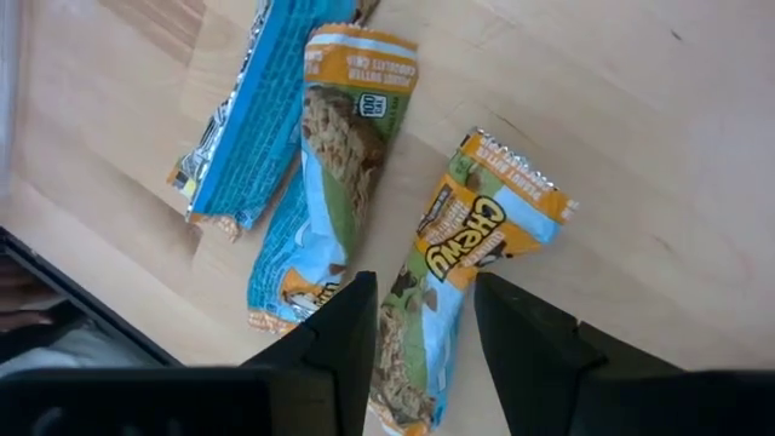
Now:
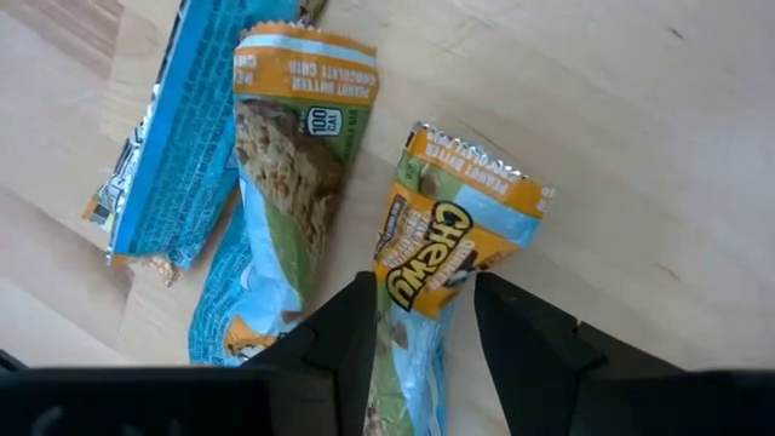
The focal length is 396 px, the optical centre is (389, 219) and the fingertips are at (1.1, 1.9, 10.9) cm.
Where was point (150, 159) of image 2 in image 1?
[230, 134]
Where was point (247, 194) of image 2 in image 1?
[307, 163]
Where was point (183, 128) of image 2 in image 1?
[257, 109]
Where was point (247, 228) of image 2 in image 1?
[306, 192]
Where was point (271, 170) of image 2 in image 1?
[329, 144]
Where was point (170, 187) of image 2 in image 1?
[242, 158]
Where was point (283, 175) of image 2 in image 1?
[338, 148]
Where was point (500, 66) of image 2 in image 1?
[522, 61]
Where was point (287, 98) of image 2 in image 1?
[344, 86]
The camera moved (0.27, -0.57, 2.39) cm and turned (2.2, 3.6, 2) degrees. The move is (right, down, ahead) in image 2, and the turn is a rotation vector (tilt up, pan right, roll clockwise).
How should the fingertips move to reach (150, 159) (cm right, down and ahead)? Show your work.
In image 1: (230, 134)
Lens distortion: small
With the camera's turn undone = (230, 134) rotated by (-2.2, -3.6, -2) degrees = (199, 154)
Shift in x = 199 - 150 = 49 px
Pixels from centre = 199 - 389 = -190 px
Depth = (focal length · move right - pixels from centre · move ahead) / shift = (396 · 0.27 - (-190) · 2.39) / 49 = (106.92 - (-454.1)) / 49 = 561.02 / 49 = 11.4 cm
Right of the camera = (x - centre x) · depth / focal length = (150 - 389) · 11.4 / 396 = -6.9 cm
Down from the camera = (y - centre y) · depth / focal length = (159 - 219) · 11.4 / 396 = -1.7 cm
Offset = (right, down, depth) - fingertips = (-6.9, -1.7, 11.4) - (1.1, 1.9, 10.9) = (-8.0, -3.6, 0.5) cm
Between the fingers? no
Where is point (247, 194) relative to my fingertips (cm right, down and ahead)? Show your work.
In image 1: (307, 163)
Lens distortion: small
With the camera's turn undone = (307, 163) rotated by (-2.2, -3.6, -2) degrees = (279, 181)
Shift in x = 279 - 247 = 32 px
Pixels from centre = 279 - 389 = -110 px
Depth = (focal length · move right - pixels from centre · move ahead) / shift = (396 · 0.27 - (-110) · 2.39) / 32 = (106.92 - (-262.9)) / 32 = 369.82 / 32 = 11.6 cm
Right of the camera = (x - centre x) · depth / focal length = (247 - 389) · 11.6 / 396 = -4.2 cm
Down from the camera = (y - centre y) · depth / focal length = (194 - 219) · 11.6 / 396 = -0.7 cm
Offset = (right, down, depth) - fingertips = (-4.2, -0.7, 11.6) - (1.1, 1.9, 10.9) = (-5.3, -2.6, 0.7) cm
Between the fingers? no
